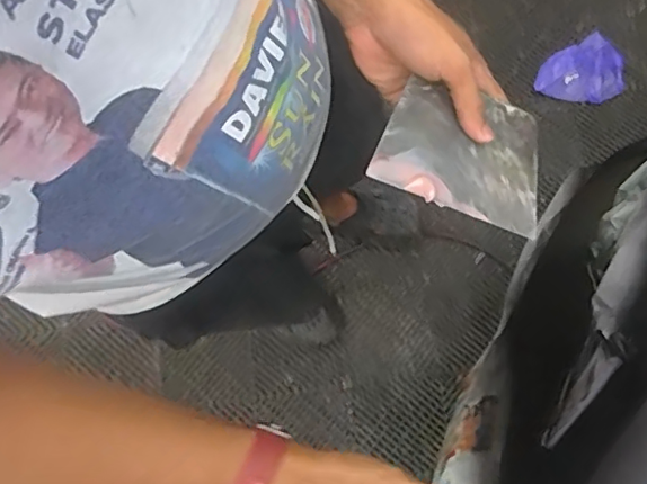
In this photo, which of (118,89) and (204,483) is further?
(204,483)

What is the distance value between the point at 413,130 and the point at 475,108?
0.05m

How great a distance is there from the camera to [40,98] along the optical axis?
272 millimetres

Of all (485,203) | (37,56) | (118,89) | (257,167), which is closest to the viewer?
(37,56)

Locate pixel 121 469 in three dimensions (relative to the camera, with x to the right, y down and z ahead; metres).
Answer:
(-0.117, 0.136, 0.421)

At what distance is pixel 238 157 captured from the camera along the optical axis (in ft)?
1.27

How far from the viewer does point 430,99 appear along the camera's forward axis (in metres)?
0.45

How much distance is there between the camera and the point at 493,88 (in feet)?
1.54

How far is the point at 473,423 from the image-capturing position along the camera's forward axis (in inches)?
29.93

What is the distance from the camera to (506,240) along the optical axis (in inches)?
54.46

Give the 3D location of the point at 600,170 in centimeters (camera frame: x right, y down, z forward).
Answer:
(40.3, -10.5, 85.3)

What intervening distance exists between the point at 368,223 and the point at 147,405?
97.2 cm

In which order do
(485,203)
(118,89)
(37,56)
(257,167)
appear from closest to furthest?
(37,56)
(118,89)
(257,167)
(485,203)

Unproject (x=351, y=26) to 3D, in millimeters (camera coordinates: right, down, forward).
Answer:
(22, -158, 446)

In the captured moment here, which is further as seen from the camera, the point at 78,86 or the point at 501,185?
the point at 501,185

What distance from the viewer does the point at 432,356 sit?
139.1 cm

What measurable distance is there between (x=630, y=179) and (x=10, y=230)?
0.62m

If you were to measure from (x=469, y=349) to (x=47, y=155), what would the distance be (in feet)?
3.94

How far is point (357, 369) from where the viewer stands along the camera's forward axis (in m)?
1.41

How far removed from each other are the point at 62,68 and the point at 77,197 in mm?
71

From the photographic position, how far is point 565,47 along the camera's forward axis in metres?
1.41

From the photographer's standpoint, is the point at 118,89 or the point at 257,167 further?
the point at 257,167

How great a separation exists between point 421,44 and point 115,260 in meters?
0.24
